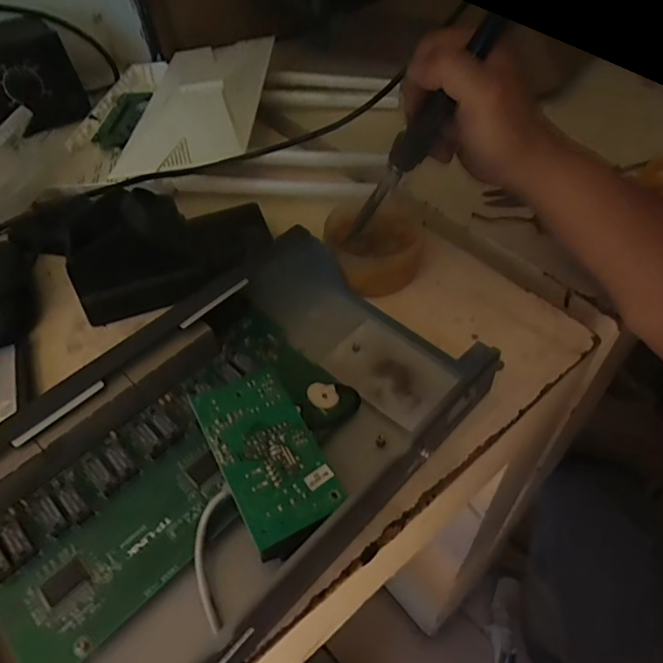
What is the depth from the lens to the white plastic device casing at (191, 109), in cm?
50.9
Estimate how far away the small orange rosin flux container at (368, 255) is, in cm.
38.7
